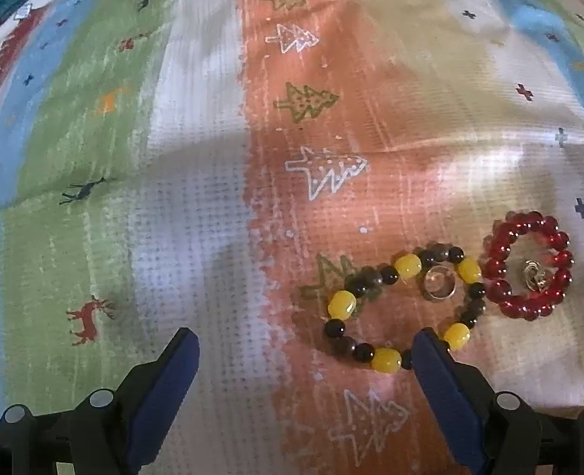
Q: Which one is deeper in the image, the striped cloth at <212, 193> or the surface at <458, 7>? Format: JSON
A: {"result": "surface at <458, 7>"}
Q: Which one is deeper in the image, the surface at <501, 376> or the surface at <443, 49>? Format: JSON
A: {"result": "surface at <443, 49>"}
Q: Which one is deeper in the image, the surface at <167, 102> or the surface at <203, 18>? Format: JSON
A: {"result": "surface at <203, 18>"}
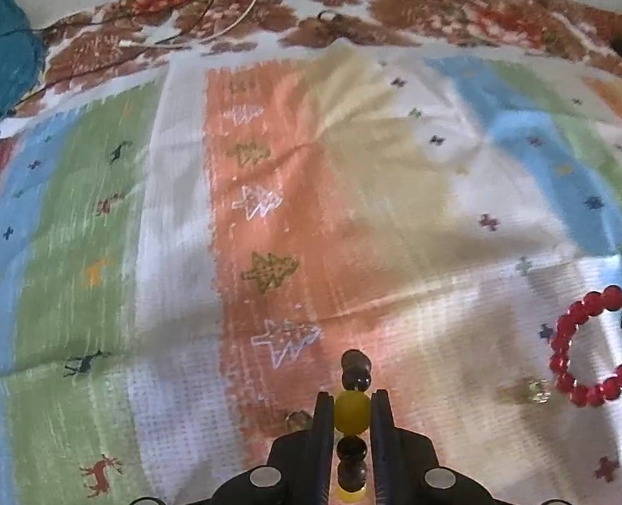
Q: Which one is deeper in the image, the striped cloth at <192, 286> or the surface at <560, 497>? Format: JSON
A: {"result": "striped cloth at <192, 286>"}
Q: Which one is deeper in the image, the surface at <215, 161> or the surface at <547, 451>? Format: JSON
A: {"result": "surface at <215, 161>"}
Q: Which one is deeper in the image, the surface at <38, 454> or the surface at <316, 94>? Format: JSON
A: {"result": "surface at <316, 94>"}
